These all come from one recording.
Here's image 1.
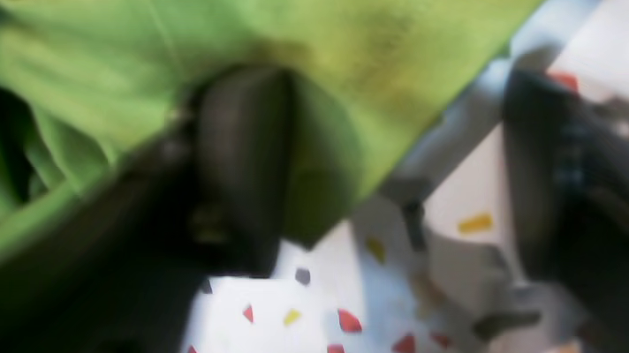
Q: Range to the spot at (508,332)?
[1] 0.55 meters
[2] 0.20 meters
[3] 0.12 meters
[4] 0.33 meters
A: 3
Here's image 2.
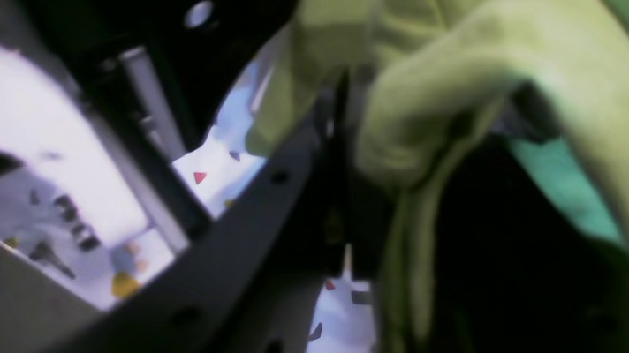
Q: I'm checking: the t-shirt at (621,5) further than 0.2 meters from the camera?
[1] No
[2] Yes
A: 1
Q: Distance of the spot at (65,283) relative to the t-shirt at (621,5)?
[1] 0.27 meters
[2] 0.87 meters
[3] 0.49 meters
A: 1
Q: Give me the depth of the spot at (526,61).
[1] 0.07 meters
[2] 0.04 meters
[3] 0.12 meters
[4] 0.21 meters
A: 1
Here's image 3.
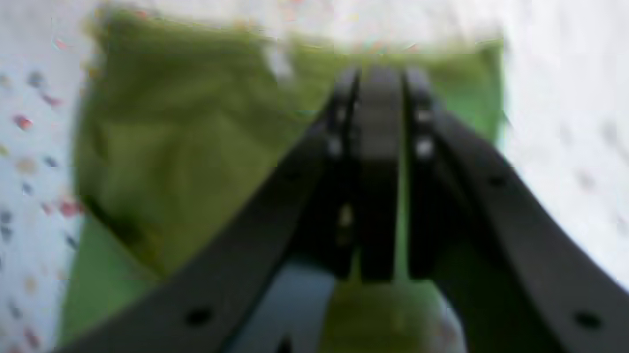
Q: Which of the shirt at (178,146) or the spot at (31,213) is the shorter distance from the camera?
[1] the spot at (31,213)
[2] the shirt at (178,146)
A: 2
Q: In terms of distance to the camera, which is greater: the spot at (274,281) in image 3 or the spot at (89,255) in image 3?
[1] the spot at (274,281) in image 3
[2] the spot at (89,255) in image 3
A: 2
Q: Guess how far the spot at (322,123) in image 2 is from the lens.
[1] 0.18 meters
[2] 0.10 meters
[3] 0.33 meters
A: 2
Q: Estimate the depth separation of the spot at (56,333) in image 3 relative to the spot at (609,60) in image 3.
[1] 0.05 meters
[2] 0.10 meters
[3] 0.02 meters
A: 2
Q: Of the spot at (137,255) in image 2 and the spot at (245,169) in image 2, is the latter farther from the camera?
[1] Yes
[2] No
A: 2
